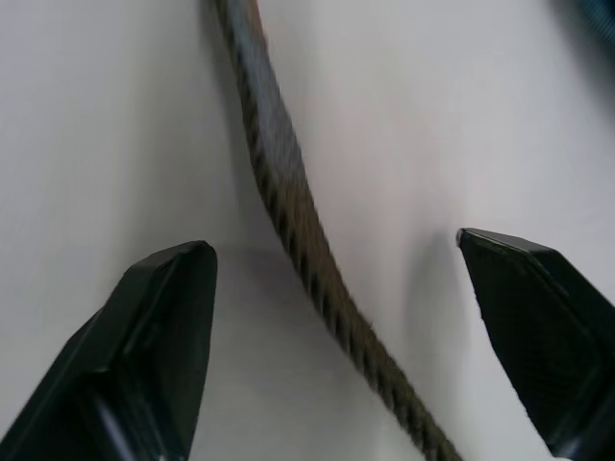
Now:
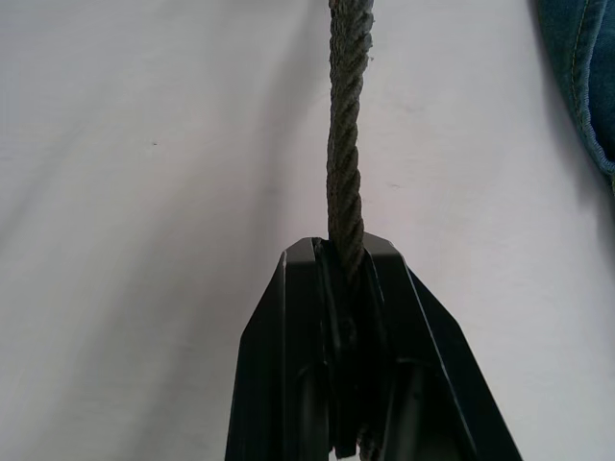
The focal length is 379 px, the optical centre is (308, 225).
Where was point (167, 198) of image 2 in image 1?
out of view
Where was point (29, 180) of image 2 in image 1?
out of view
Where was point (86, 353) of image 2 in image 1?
out of view
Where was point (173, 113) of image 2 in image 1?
out of view
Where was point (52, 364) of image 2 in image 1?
out of view
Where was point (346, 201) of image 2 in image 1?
moved
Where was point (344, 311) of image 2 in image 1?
on the gripper
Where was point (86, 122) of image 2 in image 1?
out of view
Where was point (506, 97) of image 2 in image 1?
out of view
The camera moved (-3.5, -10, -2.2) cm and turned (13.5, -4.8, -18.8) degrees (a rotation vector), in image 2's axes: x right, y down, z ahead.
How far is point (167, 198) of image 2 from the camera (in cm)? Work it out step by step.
In image 1: out of view, so can't triangulate
Depth ≈ 18.0 cm
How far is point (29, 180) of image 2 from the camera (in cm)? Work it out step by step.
In image 1: out of view, so can't triangulate
Depth ≈ 18.2 cm
